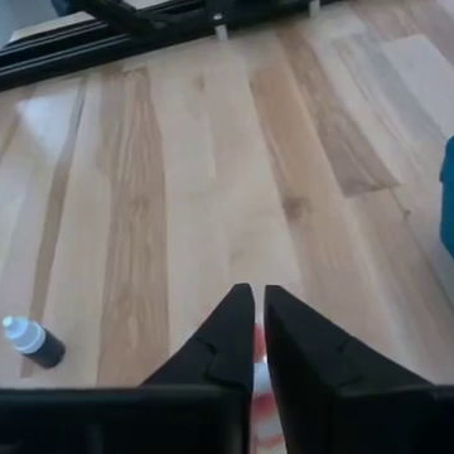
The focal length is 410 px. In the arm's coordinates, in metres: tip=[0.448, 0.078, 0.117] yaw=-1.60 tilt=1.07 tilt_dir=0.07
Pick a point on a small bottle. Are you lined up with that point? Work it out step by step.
Small bottle: pixel (35, 342)
Where the gripper would land if lowered straight down: (286, 428)
Offset right in the picture ~ -0.137 m
Offset up in the picture ~ 0.047 m
Picture right, in the arm's axes = (cos(yaw), sin(yaw)) = (cos(-1.60), sin(-1.60)) = (-0.029, -1.000)
Picture up, in the arm's axes = (-sin(yaw), cos(yaw)) = (1.000, -0.029)
Move = offset right * picture right + offset up * picture up = -0.137 * (-0.029, -1.000) + 0.047 * (1.000, -0.029) = (0.051, 0.136) m
Goal = tip + move = (0.448, 0.078) + (0.051, 0.136) = (0.499, 0.214) m
Length of the move = sqrt(0.051**2 + 0.136**2) = 0.145 m
Lined up (within 0.02 m)? 0.145 >= 0.02, so no
